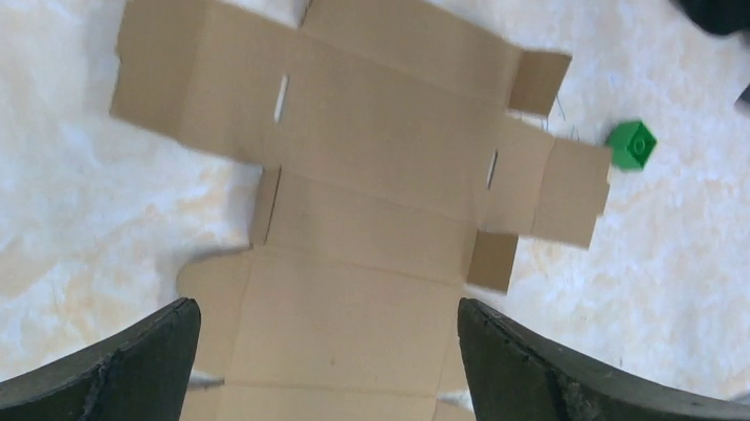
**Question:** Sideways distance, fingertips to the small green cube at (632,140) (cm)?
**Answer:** Right by 26.1 cm

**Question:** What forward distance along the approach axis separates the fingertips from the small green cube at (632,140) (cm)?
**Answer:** 23.9 cm

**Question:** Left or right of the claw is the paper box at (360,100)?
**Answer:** Right

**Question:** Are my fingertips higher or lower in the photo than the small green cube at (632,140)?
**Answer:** Lower

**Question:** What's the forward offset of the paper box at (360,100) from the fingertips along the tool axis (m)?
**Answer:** 0.196 m

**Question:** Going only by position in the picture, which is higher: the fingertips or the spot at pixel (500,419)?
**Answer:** The fingertips

